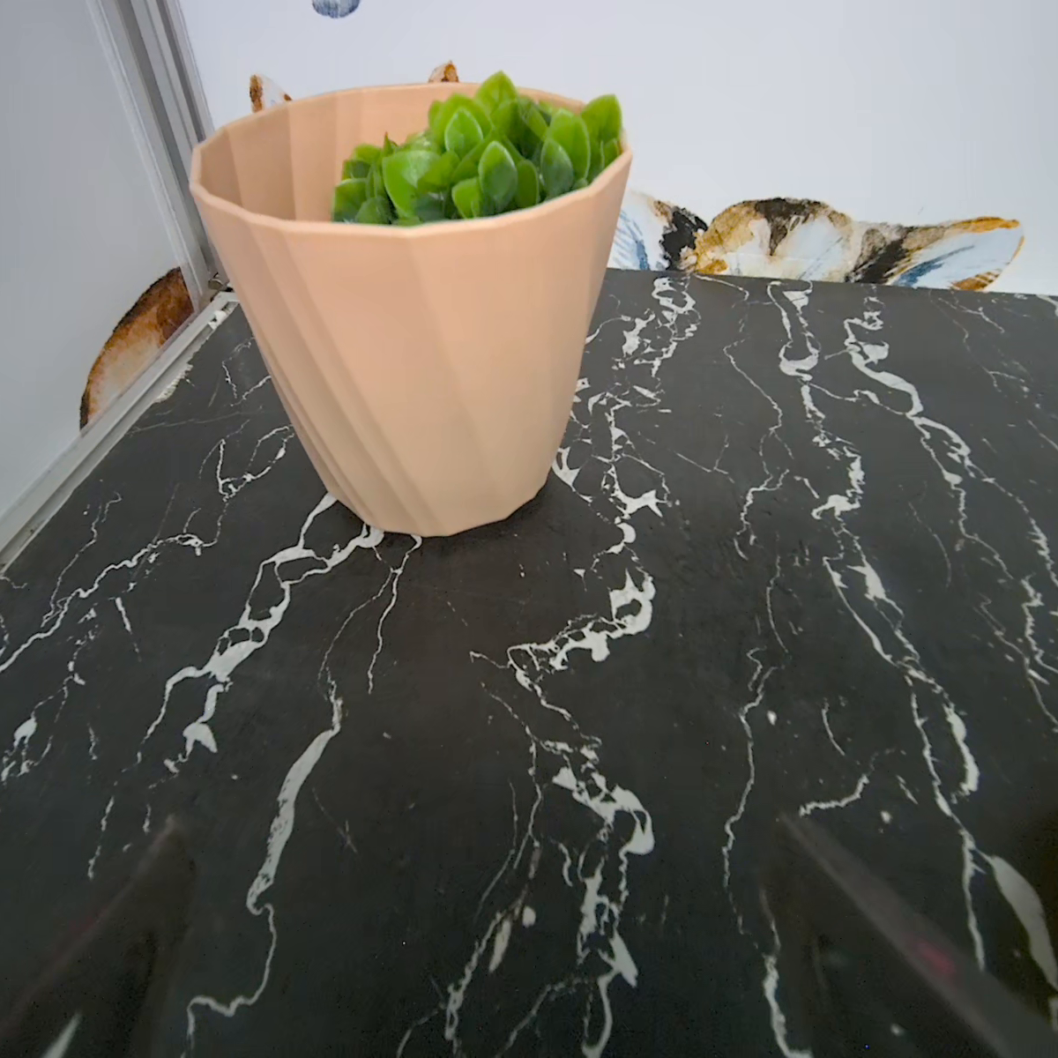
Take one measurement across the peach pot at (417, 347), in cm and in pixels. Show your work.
True span ≈ 10.9 cm
Opposite edges: (219, 255), (582, 345)
Span in pixels = √((582 − 219)² + (345 − 255)²) = 374 px
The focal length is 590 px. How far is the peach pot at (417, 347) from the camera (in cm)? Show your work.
Depth = focal length × true span / span in pixels = 590 × 10.9 / 374 = 17.2 cm
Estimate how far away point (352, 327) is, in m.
0.16
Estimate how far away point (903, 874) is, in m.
0.15
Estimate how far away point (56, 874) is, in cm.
15.8
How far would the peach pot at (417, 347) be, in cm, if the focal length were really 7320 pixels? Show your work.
Depth = focal length × true span / span in pixels = 7320 × 10.9 / 374 = 213.3 cm
